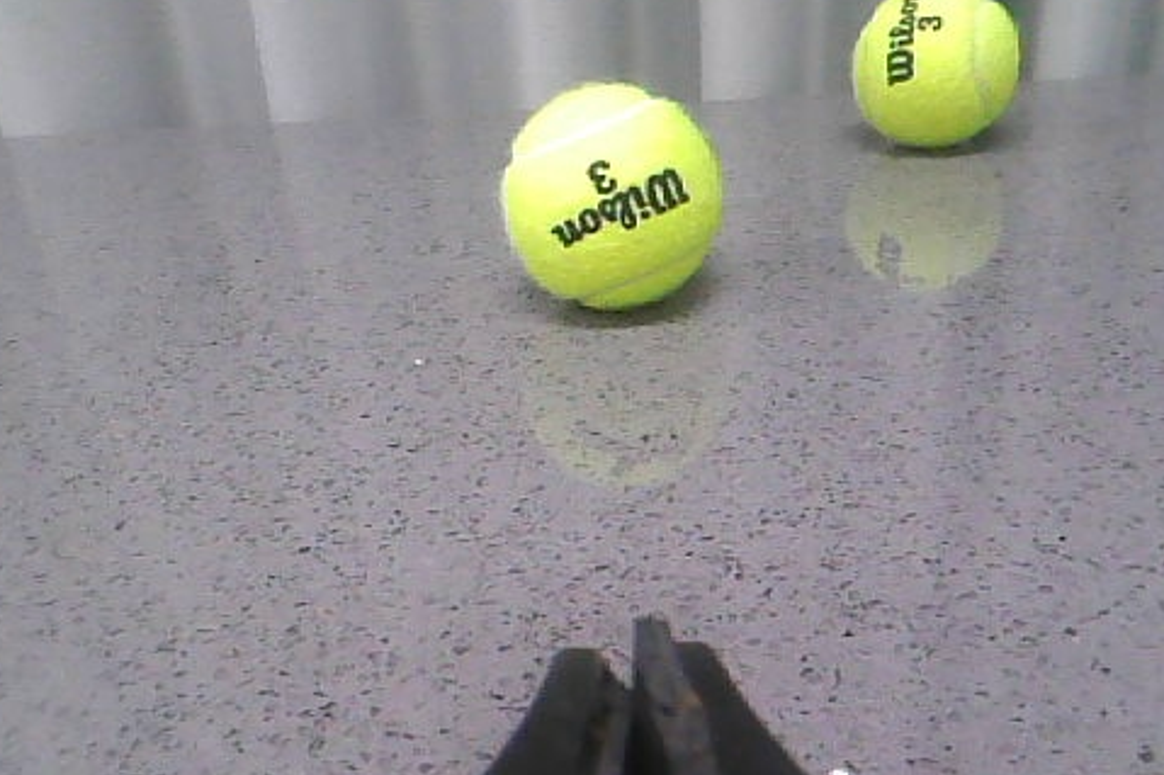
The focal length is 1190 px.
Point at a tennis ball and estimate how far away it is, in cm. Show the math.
Location: (611, 185)
Opposite edges: (611, 83), (611, 307)
Apparent size = 307 − 83 = 224 px
True size ≈ 6.6 cm
Depth = focal length × true size / apparent size = 1190 × 6.6 / 224 = 35.1 cm
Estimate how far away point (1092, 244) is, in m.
0.40
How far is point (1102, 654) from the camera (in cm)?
21.8
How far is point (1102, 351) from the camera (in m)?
0.33
